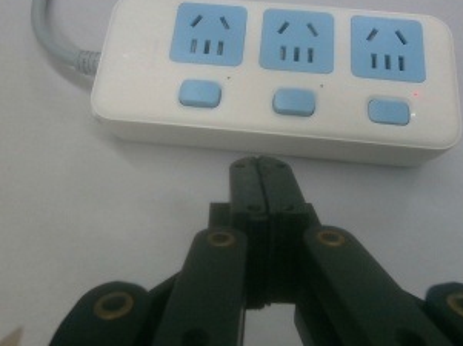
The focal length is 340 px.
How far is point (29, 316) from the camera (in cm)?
15.2
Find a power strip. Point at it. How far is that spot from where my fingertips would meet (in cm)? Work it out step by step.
Where the fingertips would meet: at (253, 180), depth ≈ 11.2 cm
Power strip: at (257, 77), depth ≈ 15.1 cm
Ahead = object depth − fingertip depth = 15.1 − 11.2 = 3.9 cm
Right of the fingertips ≈ 0.5 cm
Down from the fingertips ≈ -4.4 cm
Total distance = √(ahead² + right² + down²) = √(3.9² + 0.5² + (-4.4)²) = 5.9 cm
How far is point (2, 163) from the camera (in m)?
0.173
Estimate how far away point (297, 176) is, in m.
0.168
